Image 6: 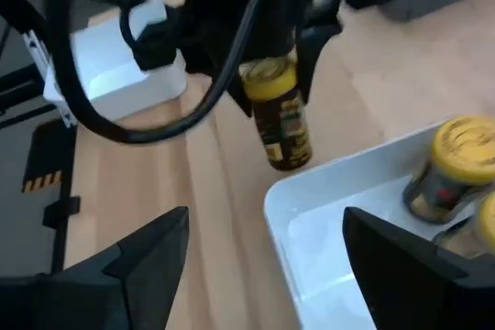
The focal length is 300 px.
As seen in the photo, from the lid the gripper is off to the left.
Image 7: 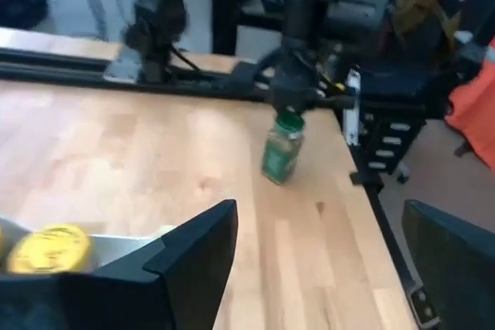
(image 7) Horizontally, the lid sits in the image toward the left.
